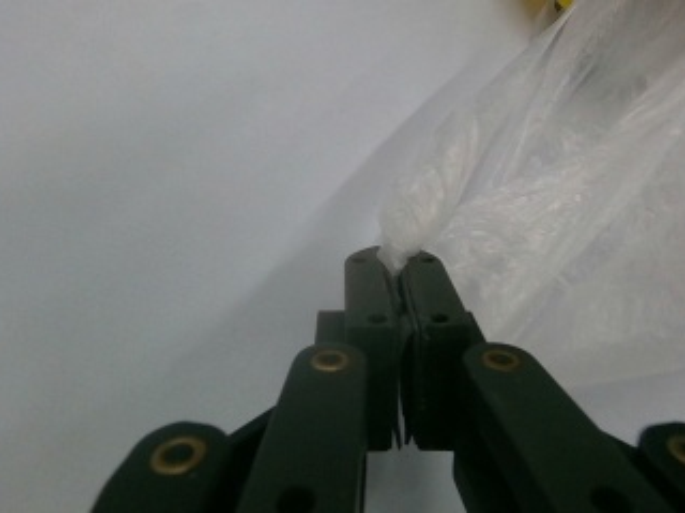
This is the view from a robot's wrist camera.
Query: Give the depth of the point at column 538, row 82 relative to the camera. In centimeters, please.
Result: 17.2
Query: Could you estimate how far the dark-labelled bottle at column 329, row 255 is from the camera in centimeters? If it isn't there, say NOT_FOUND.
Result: NOT_FOUND
